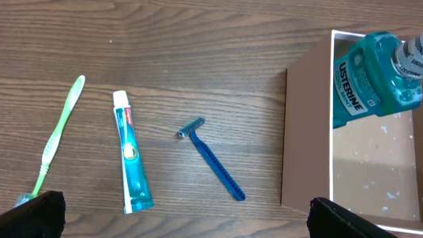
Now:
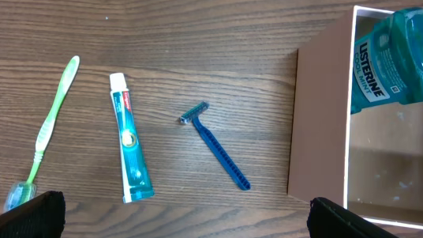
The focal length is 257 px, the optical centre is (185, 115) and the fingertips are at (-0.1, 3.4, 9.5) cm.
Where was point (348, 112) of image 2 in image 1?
[331, 125]
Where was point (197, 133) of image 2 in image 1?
[194, 146]
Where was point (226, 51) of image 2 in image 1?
[221, 70]
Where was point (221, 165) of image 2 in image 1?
[217, 177]
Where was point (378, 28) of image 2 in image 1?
[353, 49]
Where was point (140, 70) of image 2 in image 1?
[141, 88]
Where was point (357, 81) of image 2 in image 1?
[339, 97]
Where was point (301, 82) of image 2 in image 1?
[289, 99]
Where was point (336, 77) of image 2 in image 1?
[320, 93]
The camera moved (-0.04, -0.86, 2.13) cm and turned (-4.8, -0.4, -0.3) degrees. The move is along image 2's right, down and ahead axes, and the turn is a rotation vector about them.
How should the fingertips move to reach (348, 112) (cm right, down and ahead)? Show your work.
In image 1: (331, 125)
Lens distortion: small
With the camera's turn undone = (331, 125) rotated by (4.8, 0.4, 0.3) degrees = (333, 104)
Shift in x = 333 − 348 = -15 px
Pixels from centre = 333 − 185 = 148 px
Depth = (focal length × move right − pixels from centre × move ahead) / shift = (257 × (-0.04) − 148 × 2.13) / (-15) = (-10.28 − 315.24) / (-15) = -325.52 / (-15) = 21.7 cm
Right of the camera = (x − centre x) × depth / focal length = (348 − 185) × 21.7 / 257 = 13.8 cm
Down from the camera = (y − centre y) × depth / focal length = (112 − 115) × 21.7 / 257 = -0.3 cm
From the fingertips = (right, down, depth) − fingertips = (13.8, -0.3, 21.7) − (-0.1, 3.4, 9.5) = (13.9, -3.7, 12.2) cm
Between the fingers? no
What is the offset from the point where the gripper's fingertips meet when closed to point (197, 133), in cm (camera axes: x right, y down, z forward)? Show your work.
In image 1: (194, 146)
Lens distortion: small
With the camera's turn undone = (194, 146) rotated by (4.8, 0.4, 0.3) degrees = (196, 124)
Shift in y = 124 − 133 = -9 px, too small to triangulate
Depth ≈ 30.7 cm
Right of the camera = (x − centre x) × depth / focal length = (197 − 185) × 30.7 / 257 = 1.4 cm
Down from the camera = (y − centre y) × depth / focal length = (133 − 115) × 30.7 / 257 = 2.2 cm
From the fingertips = (right, down, depth) − fingertips = (1.4, 2.2, 30.7) − (-0.1, 3.4, 9.5) = (1.5, -1.2, 21.2) cm
Between the fingers? no
